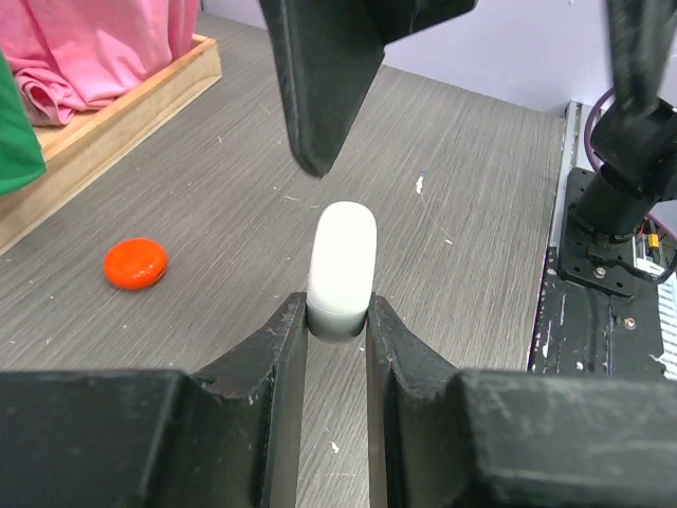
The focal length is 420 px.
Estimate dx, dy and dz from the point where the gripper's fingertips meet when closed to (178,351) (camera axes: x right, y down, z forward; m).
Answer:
(-0.120, 0.056, 0.166)

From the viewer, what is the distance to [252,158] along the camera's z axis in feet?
1.593

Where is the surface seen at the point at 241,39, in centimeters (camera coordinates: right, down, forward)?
(-16.5, -36.9, 70.2)

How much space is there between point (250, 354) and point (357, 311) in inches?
1.70

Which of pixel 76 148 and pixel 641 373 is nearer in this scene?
pixel 641 373

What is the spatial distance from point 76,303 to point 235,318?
5.08 inches

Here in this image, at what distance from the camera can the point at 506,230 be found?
44.6cm

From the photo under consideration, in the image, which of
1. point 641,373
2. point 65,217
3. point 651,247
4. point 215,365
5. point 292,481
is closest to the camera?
point 215,365

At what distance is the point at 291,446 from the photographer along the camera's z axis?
0.351ft

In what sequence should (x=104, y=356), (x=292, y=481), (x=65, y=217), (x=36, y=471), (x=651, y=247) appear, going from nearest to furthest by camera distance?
(x=36, y=471)
(x=292, y=481)
(x=104, y=356)
(x=65, y=217)
(x=651, y=247)

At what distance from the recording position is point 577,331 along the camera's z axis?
0.364 metres

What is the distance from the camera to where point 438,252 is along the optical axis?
41.4cm

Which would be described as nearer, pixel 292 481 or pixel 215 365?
pixel 215 365

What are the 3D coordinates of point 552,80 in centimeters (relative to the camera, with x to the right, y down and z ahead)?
(34.3, -28.1, 65.8)

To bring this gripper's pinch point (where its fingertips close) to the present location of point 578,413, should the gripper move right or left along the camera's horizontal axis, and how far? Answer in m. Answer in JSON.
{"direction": "right", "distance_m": 0.021}

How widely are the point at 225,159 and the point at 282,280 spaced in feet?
0.624

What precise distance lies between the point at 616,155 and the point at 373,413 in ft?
1.270

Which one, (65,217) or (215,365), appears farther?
(65,217)

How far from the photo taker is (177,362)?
1.018 ft

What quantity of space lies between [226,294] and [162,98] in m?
0.289

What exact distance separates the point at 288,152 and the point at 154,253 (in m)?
0.213

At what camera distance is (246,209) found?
1.402 ft

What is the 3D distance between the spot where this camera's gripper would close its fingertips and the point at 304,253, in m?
0.248

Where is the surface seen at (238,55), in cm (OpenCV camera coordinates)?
(-16.0, -32.1, 65.8)

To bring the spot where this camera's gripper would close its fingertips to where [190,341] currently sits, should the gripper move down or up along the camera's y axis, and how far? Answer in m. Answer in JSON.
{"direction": "down", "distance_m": 0.049}

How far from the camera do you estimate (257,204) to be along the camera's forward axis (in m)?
0.434

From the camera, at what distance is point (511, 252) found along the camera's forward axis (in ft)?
1.391
